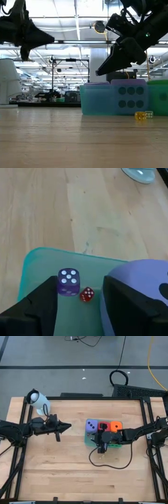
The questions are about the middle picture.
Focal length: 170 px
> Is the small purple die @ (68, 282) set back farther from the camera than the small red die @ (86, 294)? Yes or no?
No.
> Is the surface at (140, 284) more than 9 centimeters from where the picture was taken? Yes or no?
Yes.
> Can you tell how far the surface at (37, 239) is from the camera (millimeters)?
About 222 millimeters.
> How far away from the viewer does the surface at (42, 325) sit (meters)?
About 0.062 meters.
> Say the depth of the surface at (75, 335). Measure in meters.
About 0.176 meters.
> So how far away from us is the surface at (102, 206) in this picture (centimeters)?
About 31.5 centimeters.
